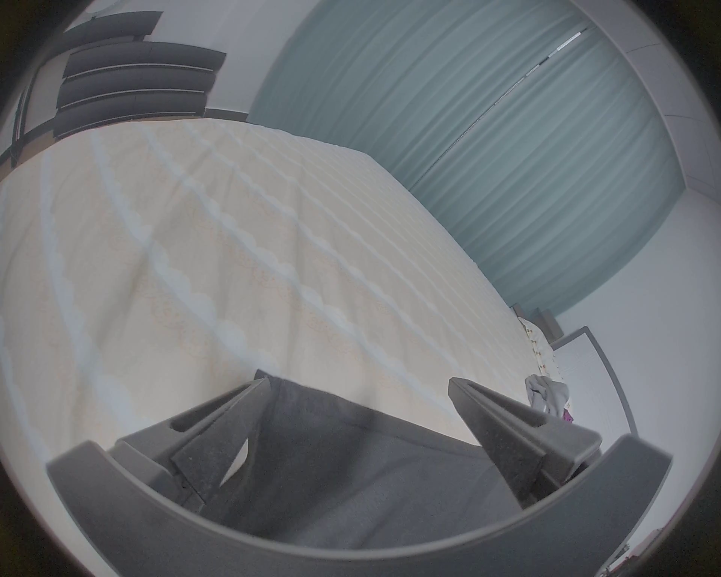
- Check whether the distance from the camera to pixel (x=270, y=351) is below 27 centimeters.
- Yes.
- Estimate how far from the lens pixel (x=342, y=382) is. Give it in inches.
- 5.7 inches.
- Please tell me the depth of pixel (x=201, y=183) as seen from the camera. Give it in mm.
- 161 millimeters.
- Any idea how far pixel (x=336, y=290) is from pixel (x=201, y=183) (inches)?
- 7.7 inches.
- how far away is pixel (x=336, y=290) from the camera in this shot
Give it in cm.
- 20.0 centimeters.
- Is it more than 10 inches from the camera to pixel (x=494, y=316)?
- Yes.
